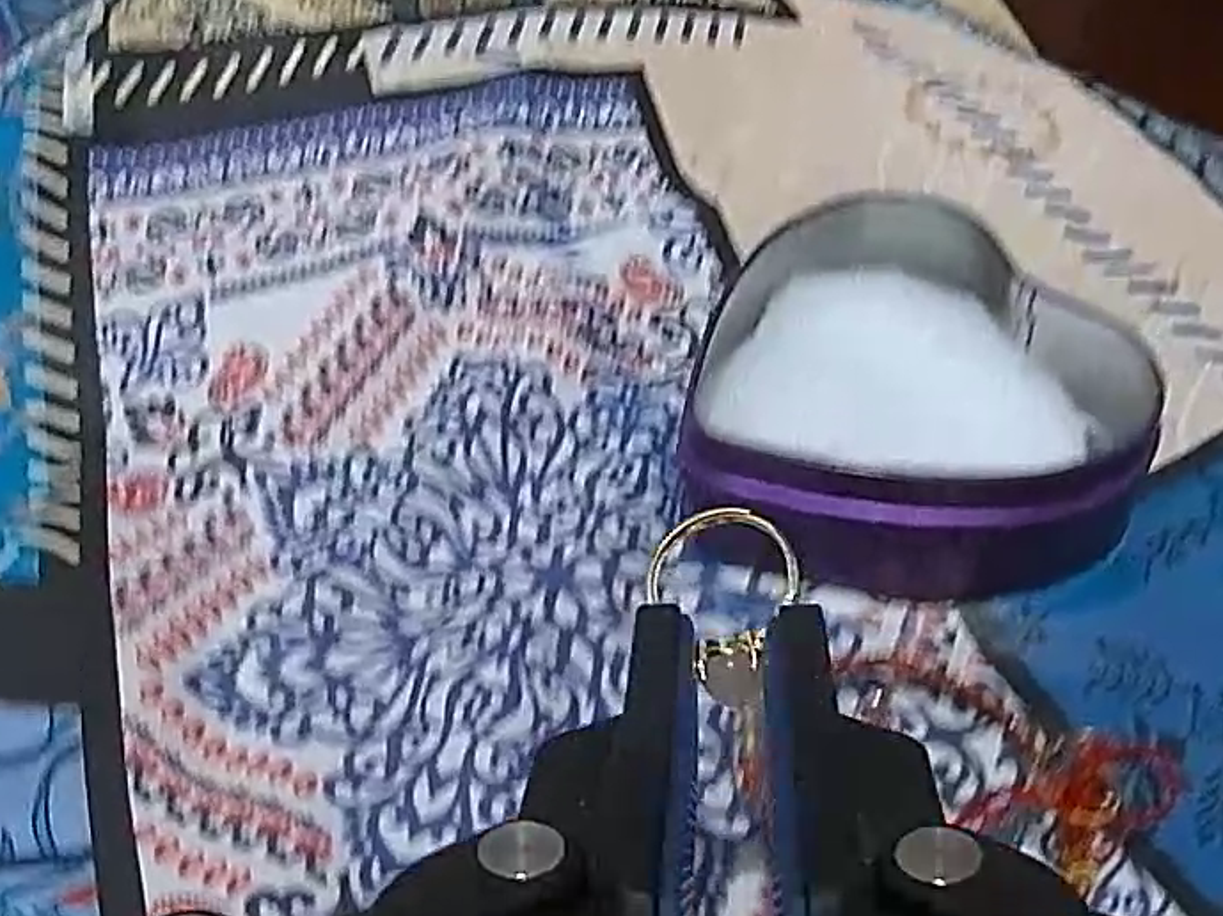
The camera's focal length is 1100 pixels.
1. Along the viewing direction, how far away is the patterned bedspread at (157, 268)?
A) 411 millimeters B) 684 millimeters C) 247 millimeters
C
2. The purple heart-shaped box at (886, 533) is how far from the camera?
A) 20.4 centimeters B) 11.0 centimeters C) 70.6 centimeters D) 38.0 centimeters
A
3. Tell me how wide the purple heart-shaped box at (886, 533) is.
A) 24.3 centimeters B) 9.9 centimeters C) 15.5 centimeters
B
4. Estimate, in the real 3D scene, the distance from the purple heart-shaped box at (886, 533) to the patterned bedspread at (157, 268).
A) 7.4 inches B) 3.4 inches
A
